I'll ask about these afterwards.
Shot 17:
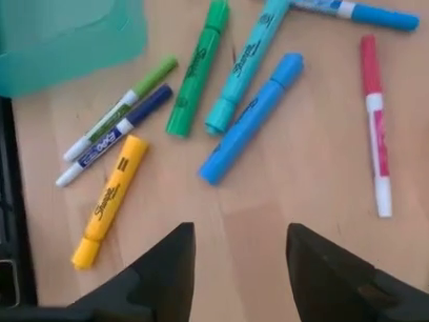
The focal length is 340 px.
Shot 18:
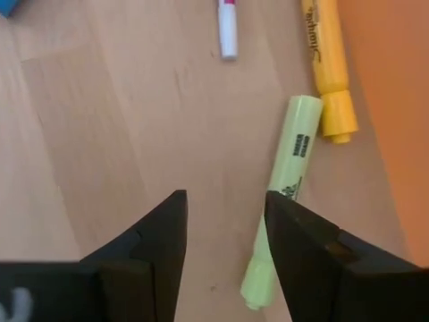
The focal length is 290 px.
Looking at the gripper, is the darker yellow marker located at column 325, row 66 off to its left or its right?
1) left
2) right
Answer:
2) right
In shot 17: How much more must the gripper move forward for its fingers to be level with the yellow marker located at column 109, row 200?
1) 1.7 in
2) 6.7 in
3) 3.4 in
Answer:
2) 6.7 in
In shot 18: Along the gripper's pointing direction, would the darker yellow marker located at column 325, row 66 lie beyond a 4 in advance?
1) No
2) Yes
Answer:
1) No
